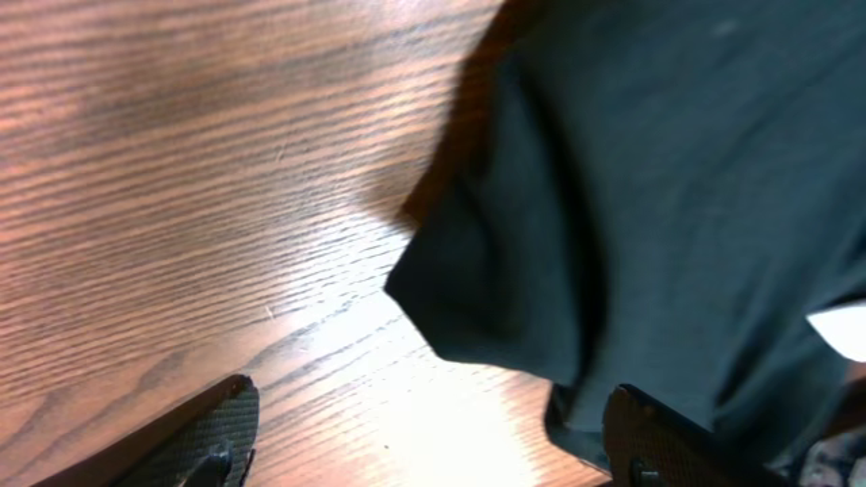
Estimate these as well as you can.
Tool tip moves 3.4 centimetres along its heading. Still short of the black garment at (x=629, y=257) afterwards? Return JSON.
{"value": true}
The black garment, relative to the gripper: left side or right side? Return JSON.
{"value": "right"}
